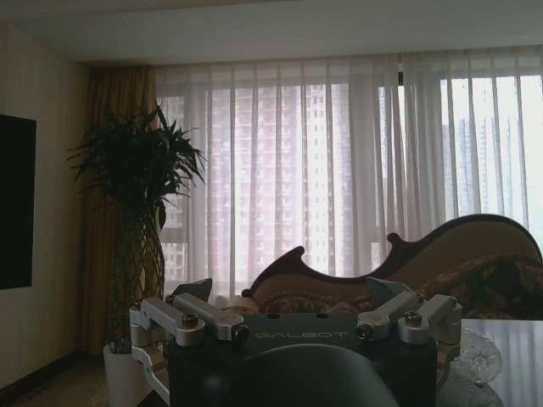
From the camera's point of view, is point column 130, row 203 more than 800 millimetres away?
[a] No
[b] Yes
[b]
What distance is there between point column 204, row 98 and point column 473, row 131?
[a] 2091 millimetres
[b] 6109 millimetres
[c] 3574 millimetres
[a]
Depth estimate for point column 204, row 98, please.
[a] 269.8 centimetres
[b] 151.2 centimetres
[a]
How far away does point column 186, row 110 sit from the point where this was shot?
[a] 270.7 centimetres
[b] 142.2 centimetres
[a]
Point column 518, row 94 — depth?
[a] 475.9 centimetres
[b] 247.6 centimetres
[b]
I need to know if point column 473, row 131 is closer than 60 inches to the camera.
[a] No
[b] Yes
[a]
